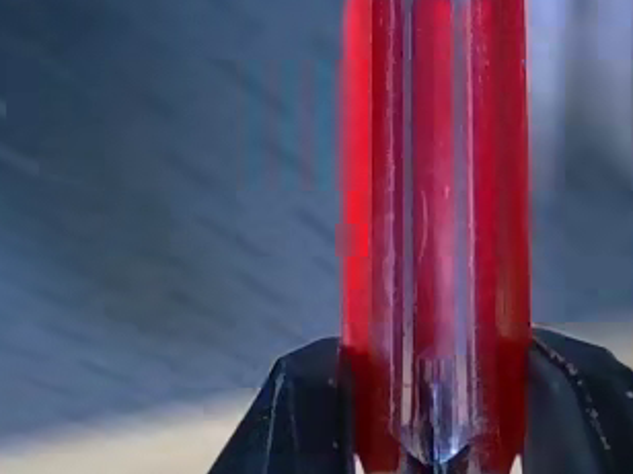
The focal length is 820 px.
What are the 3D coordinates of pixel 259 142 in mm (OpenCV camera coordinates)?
(-15, -26, 228)

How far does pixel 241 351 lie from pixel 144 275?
48mm

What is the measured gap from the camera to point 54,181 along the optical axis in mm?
246

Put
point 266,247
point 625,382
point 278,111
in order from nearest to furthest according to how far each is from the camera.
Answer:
point 625,382, point 278,111, point 266,247

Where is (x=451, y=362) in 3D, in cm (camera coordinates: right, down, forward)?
(1.6, 1.5, 9.4)

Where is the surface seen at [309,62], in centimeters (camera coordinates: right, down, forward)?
(-0.1, -4.4, 20.8)

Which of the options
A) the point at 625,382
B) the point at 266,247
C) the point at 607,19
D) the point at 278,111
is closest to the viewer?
the point at 625,382

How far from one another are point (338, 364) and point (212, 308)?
189mm

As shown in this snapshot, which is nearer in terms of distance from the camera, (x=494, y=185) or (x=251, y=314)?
(x=494, y=185)

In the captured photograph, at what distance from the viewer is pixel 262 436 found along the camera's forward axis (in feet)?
0.263

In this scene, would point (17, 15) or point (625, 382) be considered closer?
point (625, 382)

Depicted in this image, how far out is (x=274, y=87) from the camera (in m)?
0.215

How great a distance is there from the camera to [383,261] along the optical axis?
9.7 centimetres

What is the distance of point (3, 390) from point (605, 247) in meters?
0.237

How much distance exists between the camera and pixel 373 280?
98 mm

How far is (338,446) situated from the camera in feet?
0.256

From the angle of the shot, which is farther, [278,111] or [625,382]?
[278,111]

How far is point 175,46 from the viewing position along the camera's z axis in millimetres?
209

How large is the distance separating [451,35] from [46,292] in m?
0.218

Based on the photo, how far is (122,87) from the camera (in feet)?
0.721

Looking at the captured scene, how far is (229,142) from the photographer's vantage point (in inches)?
9.01

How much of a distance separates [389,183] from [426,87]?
1.2 centimetres
